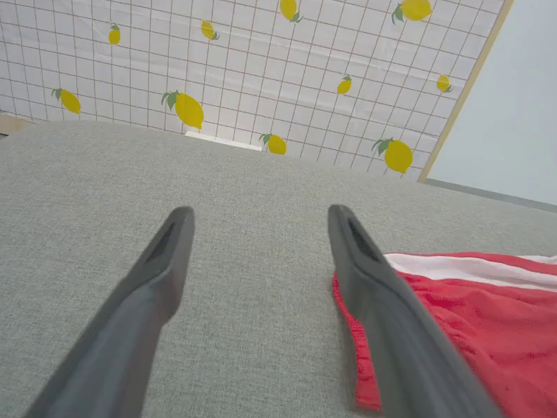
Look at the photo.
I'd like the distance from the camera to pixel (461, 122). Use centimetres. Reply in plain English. The distance between the lens and pixel (461, 122) is 104.6 cm.
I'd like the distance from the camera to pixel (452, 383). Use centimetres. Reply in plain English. The distance between the lens and pixel (452, 383) is 6.0 cm.
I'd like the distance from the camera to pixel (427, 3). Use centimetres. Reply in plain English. The distance between the lens and pixel (427, 3) is 75.7 cm.
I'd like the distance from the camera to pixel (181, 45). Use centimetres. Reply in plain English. The distance between the lens and pixel (181, 45) is 80.6 cm.
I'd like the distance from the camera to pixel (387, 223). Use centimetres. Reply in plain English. The distance between the lens and pixel (387, 223) is 34.8 cm.
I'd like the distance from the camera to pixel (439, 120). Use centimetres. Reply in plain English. The distance between the lens and pixel (439, 120) is 90.6 cm.
